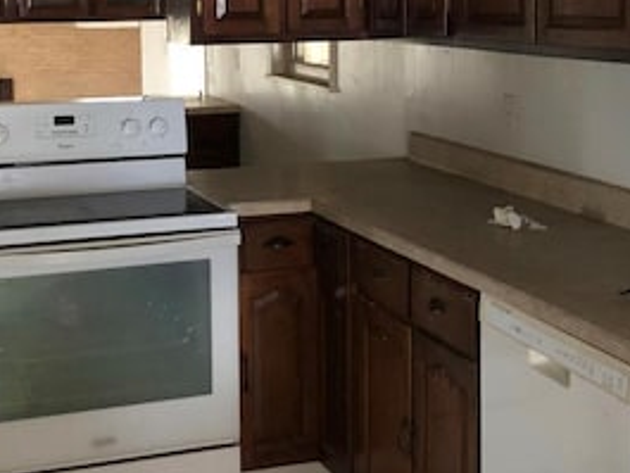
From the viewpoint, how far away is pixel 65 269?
3.20 meters

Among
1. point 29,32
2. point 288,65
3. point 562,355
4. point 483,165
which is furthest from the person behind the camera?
point 29,32

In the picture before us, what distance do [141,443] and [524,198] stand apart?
50.2 inches

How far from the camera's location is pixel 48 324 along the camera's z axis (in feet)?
10.6

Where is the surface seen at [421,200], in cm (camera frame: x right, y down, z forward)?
(31, -10, 344)

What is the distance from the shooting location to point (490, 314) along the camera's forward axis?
8.43ft

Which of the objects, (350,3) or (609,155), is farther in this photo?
(350,3)

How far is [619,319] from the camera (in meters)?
2.23

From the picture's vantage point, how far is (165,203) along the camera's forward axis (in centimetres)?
350

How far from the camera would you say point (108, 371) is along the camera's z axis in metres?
3.30

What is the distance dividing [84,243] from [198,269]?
324mm

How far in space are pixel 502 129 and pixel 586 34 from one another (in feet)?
2.94

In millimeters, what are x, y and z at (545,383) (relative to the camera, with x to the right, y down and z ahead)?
(454, 287, 2374)

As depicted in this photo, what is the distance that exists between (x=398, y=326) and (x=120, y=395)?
0.80 m

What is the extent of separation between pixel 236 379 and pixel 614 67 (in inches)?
53.2

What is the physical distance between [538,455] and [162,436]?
128 centimetres

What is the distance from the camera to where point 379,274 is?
3.16 m

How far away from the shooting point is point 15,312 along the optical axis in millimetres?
3191

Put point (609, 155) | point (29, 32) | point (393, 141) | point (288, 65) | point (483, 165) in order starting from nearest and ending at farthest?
point (609, 155), point (483, 165), point (393, 141), point (288, 65), point (29, 32)

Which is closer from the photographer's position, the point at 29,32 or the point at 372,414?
the point at 372,414

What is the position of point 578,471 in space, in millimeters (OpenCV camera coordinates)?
(497, 439, 2289)

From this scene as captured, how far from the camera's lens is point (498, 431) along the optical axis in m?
2.58
